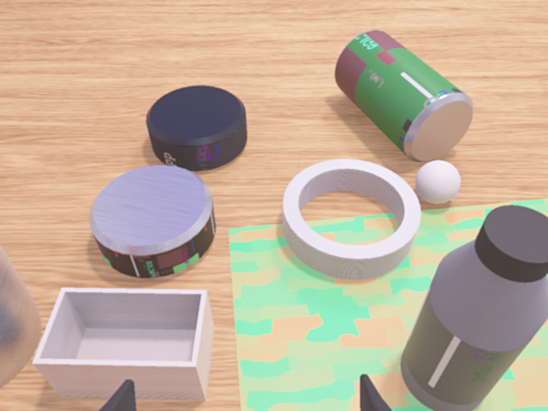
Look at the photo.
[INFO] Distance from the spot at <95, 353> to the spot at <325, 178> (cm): 20.2 centimeters
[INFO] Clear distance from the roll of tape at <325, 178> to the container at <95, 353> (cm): 7.7 centimeters
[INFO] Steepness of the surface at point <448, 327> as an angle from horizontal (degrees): 89°
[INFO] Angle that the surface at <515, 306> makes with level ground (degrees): 65°
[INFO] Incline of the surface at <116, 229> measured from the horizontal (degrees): 0°
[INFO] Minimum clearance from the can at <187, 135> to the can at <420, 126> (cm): 9.6 centimeters
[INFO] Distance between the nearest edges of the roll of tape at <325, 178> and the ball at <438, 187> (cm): 1.2 centimeters
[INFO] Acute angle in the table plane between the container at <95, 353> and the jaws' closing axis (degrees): 2°
